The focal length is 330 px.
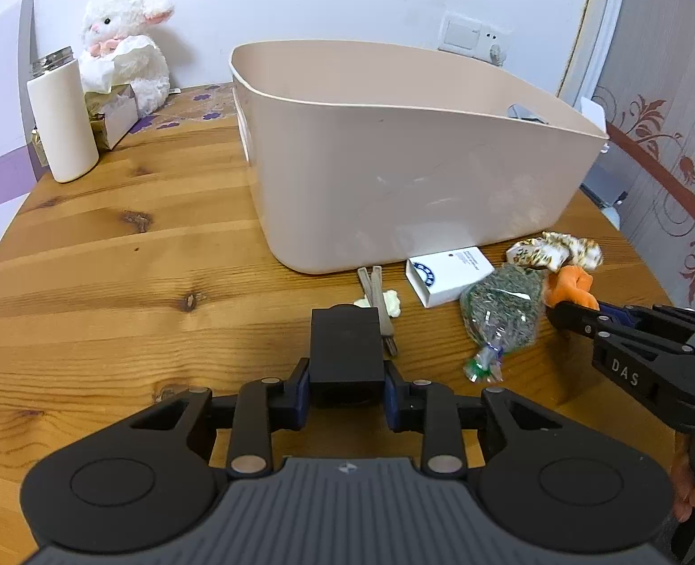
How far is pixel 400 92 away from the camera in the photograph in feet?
1.035

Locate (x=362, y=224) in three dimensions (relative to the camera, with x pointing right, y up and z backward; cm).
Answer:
(0.8, 3.1, -17.9)

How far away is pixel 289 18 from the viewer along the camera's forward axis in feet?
1.419

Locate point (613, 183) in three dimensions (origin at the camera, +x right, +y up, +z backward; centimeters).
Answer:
(58.7, 22.1, -54.0)

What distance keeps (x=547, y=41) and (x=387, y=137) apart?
78.8 cm

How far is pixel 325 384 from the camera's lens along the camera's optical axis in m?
0.129

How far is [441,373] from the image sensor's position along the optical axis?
179 millimetres

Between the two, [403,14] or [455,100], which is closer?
[455,100]

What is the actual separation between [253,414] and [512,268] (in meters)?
0.184

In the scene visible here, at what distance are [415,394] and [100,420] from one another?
0.531ft

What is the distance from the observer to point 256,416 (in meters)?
0.080

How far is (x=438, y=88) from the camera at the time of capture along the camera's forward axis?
32.4 centimetres

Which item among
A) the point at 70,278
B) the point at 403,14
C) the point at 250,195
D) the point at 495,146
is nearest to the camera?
the point at 495,146

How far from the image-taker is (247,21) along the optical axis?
417 millimetres

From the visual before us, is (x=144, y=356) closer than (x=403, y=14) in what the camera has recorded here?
Yes

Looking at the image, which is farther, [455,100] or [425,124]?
[455,100]

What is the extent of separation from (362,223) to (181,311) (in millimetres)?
120

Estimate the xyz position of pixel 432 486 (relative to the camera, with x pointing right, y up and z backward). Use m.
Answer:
(0.016, -0.038, -0.053)

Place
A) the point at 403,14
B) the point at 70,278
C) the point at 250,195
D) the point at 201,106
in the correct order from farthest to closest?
the point at 403,14, the point at 201,106, the point at 250,195, the point at 70,278

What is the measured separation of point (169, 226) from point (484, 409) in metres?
0.244

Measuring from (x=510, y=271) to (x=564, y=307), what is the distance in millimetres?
48

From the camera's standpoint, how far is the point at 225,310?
19.0 cm

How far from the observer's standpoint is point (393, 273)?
224 mm
